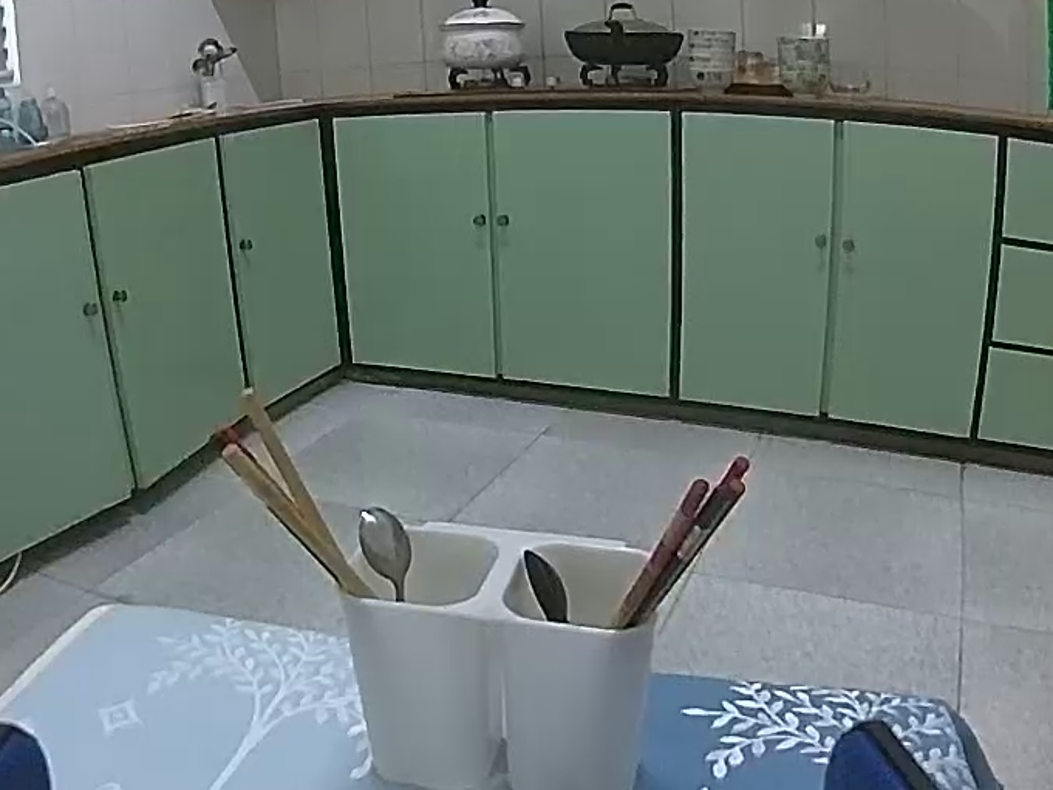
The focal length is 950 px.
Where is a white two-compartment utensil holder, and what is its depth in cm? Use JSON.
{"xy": [466, 671], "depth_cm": 44.6}
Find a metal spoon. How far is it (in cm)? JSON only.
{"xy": [379, 531], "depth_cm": 48.4}
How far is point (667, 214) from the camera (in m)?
2.09
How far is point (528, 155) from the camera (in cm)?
219.1
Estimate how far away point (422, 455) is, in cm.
217.7
